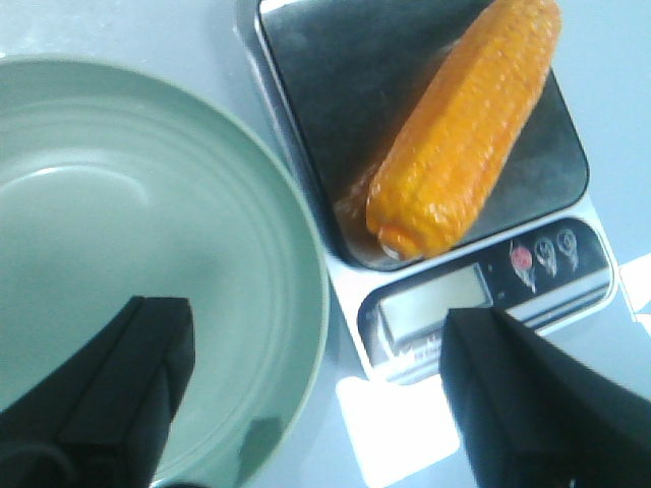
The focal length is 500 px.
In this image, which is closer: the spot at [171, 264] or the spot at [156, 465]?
The spot at [156, 465] is the nearer one.
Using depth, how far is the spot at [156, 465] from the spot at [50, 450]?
2.5 centimeters
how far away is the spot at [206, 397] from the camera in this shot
About 21.5 centimeters from the camera.
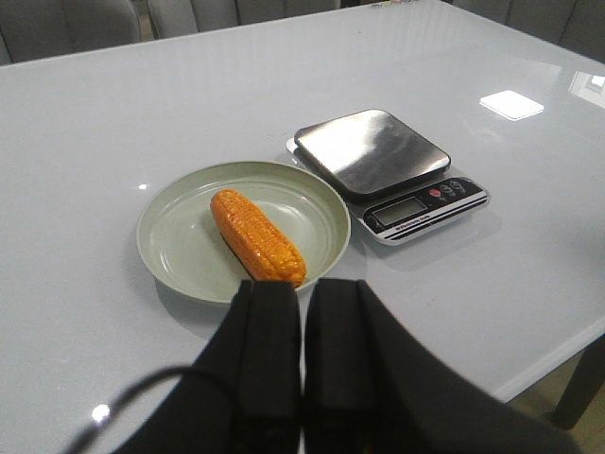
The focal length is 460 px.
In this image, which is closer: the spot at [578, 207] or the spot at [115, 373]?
The spot at [115, 373] is the nearer one.
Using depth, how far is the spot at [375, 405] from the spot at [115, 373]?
32.6 centimeters
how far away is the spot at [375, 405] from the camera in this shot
About 7.9 centimeters from the camera.
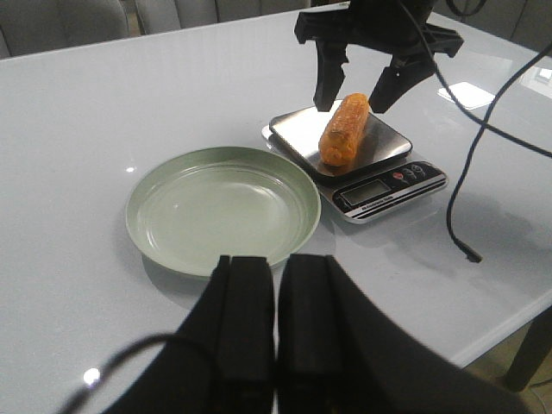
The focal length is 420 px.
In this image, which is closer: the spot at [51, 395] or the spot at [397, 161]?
The spot at [51, 395] is the nearer one.
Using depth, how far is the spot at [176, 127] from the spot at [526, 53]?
69.6 centimeters
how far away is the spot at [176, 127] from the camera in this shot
About 60.1 centimeters from the camera.
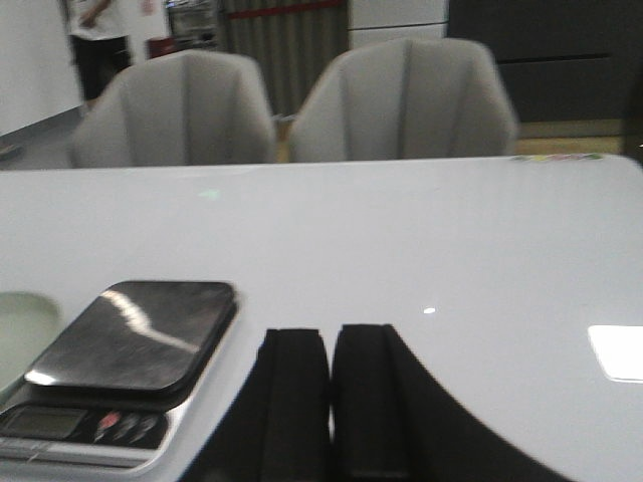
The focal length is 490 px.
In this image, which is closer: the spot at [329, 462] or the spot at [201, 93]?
The spot at [329, 462] is the nearer one.
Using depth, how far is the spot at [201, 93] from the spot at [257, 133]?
20.9 centimeters
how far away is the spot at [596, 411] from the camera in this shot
About 35.9 centimeters from the camera.
